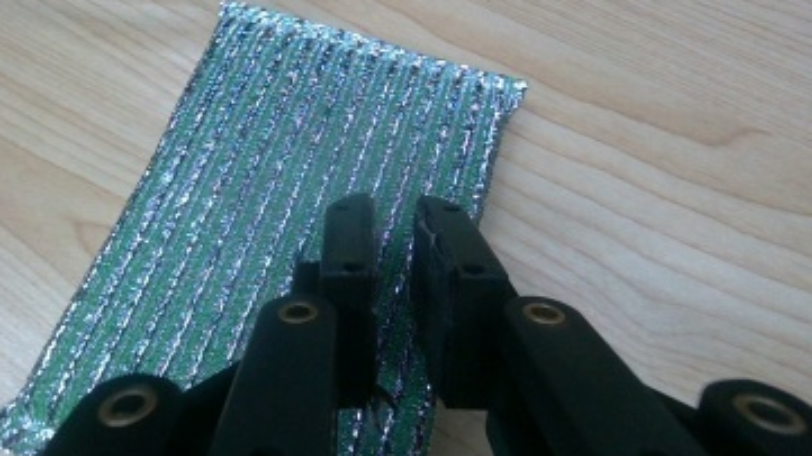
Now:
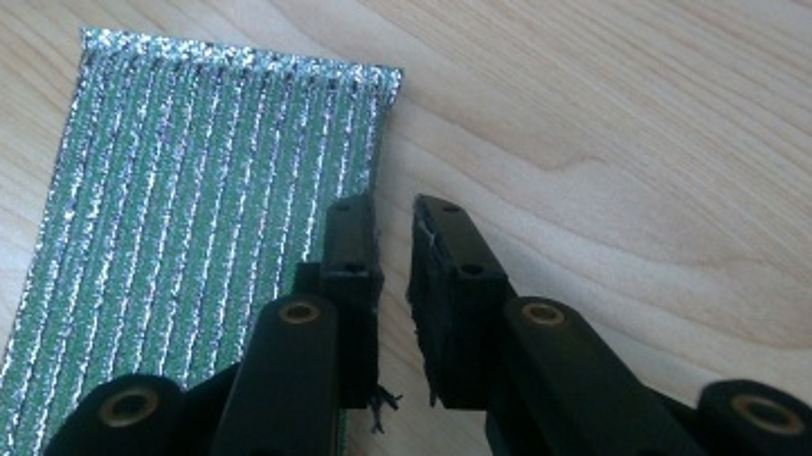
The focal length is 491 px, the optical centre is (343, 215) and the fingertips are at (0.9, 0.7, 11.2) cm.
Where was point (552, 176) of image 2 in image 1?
[718, 150]
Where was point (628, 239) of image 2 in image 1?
out of view
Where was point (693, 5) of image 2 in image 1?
out of view
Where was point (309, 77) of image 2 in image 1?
[436, 72]
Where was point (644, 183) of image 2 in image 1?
out of view
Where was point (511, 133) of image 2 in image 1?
[666, 114]
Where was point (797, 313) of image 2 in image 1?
out of view
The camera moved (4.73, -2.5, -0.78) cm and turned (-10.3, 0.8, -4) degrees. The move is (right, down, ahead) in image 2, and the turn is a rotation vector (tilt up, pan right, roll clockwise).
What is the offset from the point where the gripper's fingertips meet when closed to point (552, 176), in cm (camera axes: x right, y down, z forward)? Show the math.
Same point in image 1: (718, 150)
Lens distortion: small
With the camera's turn undone = (718, 150) rotated by (10.3, -0.8, 4) degrees = (727, 86)
Disparity in x = 727 − 552 = 175 px
Pixels from centre = 727 − 343 = 384 px
Depth = (focal length × move right − pixels from centre × move ahead) ÷ disparity = (491 × 4.73 − 384 × (-0.78)) ÷ 175 = (2322.43 − (-299.52)) ÷ 175 = 2621.95 ÷ 175 = 15.0 cm
Right of the camera = (x − centre x) × depth ÷ focal length = (552 − 343) × 15.0 ÷ 491 = 6.4 cm
Down from the camera = (y − centre y) × depth ÷ focal length = (176 − 215) × 15.0 ÷ 491 = -1.2 cm
From the fingertips = (right, down, depth) − fingertips = (6.4, -1.2, 15.0) − (0.9, 0.7, 11.2) = (5.5, -1.9, 3.8) cm
If I closed now, would that point be between the fingertips? no
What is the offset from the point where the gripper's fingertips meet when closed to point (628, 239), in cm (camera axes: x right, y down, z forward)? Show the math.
Same point in image 1: out of view, so can't triangulate
Depth by eye ≈ 14.3 cm
Right of the camera = (x − centre x) × depth ÷ focal length = (628 − 343) × 14.3 ÷ 491 = 8.3 cm
Down from the camera = (y − centre y) × depth ÷ focal length = (239 − 215) × 14.3 ÷ 491 = 0.7 cm
From the fingertips = (right, down, depth) − fingertips = (8.3, 0.7, 14.3) − (0.9, 0.7, 11.2) = (7.4, 0.0, 3.1) cm
If I closed now, would that point be between the fingertips? no
